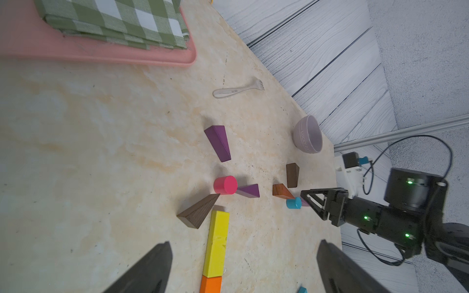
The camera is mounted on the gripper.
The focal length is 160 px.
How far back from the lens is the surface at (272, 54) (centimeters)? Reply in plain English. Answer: In this image, the depth of the surface at (272, 54) is roughly 48.0 centimeters.
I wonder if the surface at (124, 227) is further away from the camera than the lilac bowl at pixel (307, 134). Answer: No.
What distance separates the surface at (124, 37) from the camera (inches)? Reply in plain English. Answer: Along the camera's viewing axis, the surface at (124, 37) is 8.4 inches out.
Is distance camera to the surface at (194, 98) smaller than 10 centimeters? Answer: No.
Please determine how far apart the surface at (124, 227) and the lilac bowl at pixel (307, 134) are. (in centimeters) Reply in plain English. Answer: The actual distance between the surface at (124, 227) and the lilac bowl at pixel (307, 134) is close to 45.3 centimeters.
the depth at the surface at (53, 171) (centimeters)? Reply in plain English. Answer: The z-distance from the camera to the surface at (53, 171) is 16.1 centimeters.
